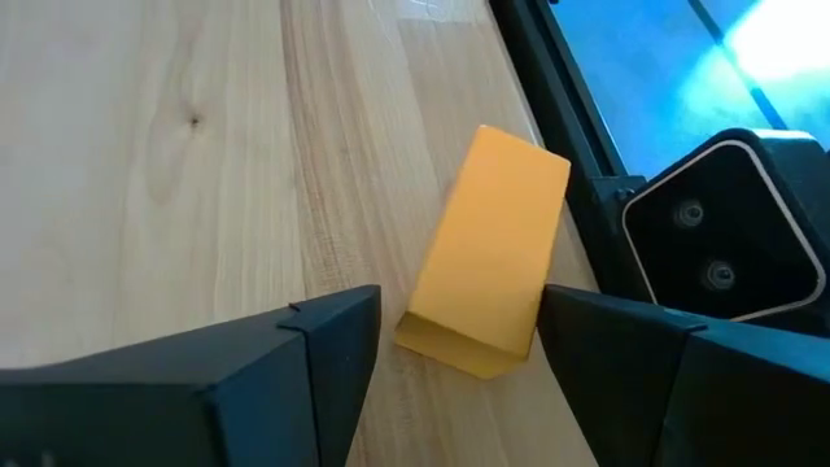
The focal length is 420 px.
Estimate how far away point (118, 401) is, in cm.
3.5
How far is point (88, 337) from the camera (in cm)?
11.2
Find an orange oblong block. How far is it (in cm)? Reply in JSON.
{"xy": [468, 322], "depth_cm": 10.5}
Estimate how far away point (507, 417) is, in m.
0.13
